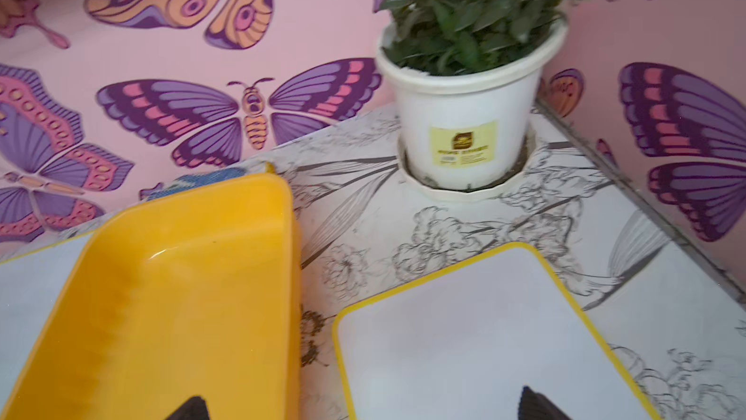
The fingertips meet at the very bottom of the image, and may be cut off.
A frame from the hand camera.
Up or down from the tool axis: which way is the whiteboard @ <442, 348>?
It's down.

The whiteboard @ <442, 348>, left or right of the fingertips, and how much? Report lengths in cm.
6.8 cm to the right or so.

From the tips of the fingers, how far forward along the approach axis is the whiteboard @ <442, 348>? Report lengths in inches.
The whiteboard @ <442, 348>: 5.8 in.

